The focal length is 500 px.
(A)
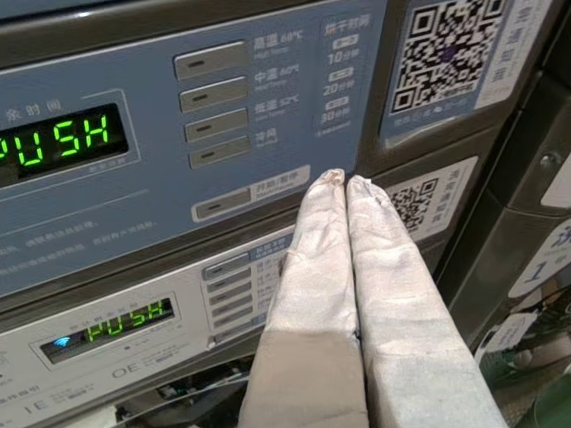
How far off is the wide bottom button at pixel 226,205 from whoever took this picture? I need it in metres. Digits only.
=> 0.235
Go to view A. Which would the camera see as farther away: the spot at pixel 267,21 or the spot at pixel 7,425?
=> spot at pixel 7,425
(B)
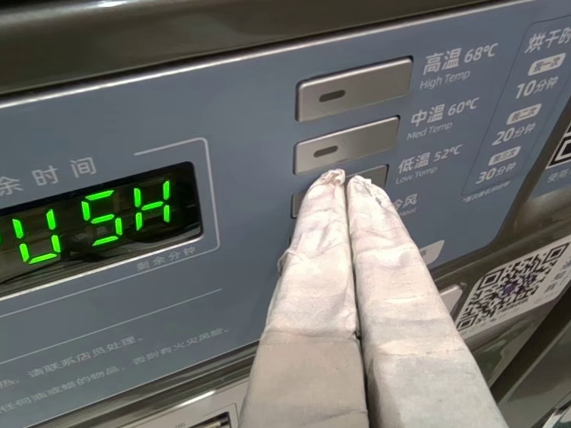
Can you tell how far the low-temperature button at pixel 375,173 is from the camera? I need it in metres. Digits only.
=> 0.123
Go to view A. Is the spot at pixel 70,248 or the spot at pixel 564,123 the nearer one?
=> spot at pixel 70,248
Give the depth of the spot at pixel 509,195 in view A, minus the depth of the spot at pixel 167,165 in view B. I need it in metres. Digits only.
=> 0.350
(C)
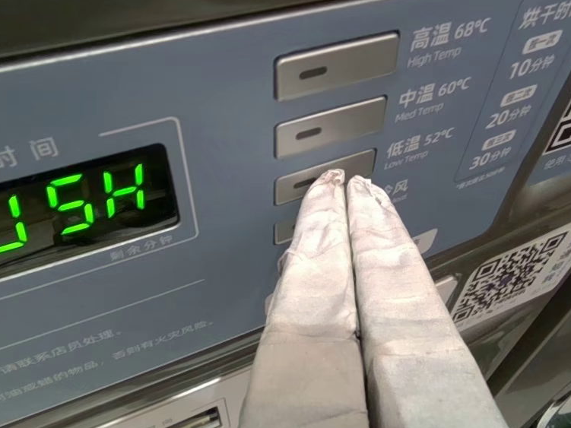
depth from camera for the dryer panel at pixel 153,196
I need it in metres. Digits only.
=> 0.092
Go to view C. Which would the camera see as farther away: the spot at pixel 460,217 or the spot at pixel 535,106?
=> spot at pixel 460,217
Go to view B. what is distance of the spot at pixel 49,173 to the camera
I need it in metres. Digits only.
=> 0.080
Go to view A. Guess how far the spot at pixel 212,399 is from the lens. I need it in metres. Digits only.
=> 0.425
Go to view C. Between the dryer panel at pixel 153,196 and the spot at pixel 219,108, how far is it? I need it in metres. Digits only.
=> 0.022
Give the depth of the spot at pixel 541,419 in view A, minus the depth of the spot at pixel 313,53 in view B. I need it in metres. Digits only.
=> 0.832
